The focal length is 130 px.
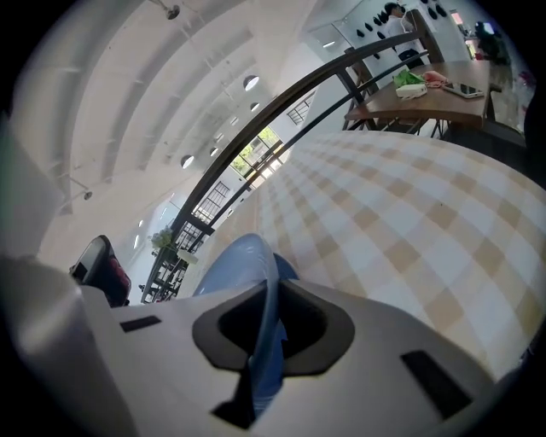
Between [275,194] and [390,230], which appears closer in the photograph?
[390,230]

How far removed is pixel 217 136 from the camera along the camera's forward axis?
17.839 feet

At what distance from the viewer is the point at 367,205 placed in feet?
0.565

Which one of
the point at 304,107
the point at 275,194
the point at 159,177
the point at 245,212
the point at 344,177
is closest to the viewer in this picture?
the point at 344,177

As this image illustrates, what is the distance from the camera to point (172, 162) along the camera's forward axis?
465.3cm

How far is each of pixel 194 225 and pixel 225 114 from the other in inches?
278.74

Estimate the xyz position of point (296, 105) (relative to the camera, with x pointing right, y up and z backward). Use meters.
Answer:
(0.891, 4.804, -4.504)

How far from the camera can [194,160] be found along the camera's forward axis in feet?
20.120

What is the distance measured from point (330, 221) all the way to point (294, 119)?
816.1 centimetres

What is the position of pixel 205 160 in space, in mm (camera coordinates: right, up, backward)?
(-3928, 3156, -6313)

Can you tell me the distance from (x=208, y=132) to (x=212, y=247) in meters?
7.208

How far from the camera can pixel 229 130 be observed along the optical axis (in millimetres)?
5411

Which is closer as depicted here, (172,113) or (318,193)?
(318,193)

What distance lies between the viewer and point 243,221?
1.685 ft

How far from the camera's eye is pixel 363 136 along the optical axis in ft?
0.926

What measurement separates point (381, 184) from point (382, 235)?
0.303ft

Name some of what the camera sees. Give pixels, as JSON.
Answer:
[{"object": "plate", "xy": [243, 260]}]

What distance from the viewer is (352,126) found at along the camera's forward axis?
644mm
